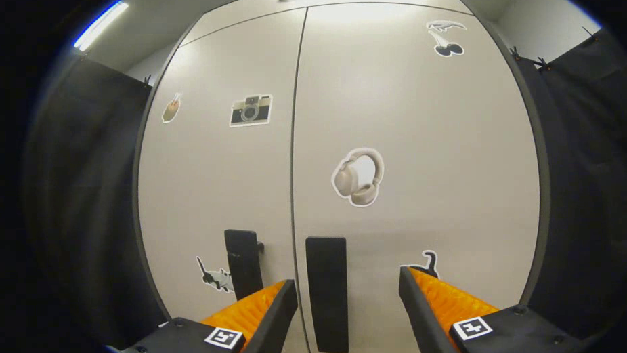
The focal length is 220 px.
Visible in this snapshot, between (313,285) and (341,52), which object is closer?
(313,285)

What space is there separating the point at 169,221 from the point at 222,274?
0.108 m

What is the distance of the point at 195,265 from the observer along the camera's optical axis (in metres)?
0.222

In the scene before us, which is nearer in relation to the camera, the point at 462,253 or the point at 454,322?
the point at 454,322

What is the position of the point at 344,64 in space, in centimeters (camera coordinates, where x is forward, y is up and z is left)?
(20.5, 13.9, -2.9)

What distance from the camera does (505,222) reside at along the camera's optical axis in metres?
0.146

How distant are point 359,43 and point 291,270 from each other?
0.953 ft

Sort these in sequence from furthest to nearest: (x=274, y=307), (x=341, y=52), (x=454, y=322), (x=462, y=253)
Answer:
1. (x=341, y=52)
2. (x=462, y=253)
3. (x=274, y=307)
4. (x=454, y=322)

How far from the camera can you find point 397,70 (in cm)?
19.1

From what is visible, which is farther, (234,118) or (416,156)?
(234,118)

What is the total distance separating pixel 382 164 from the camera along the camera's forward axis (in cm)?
18.4

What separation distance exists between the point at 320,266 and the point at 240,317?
0.086 meters

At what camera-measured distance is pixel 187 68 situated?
26.4cm

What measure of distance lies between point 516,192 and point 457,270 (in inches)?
4.32

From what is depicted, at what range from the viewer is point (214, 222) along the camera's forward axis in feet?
0.715

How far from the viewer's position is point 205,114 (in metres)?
0.238

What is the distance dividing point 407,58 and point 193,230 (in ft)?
1.090

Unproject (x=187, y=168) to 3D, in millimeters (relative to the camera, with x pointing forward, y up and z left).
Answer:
(234, 13, 155)

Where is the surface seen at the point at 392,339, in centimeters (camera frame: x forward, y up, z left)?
(16.0, -20.2, -7.8)

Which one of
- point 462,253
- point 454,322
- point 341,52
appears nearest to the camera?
point 454,322

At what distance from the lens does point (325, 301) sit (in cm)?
15.7

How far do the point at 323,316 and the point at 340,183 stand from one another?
140mm

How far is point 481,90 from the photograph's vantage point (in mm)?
166
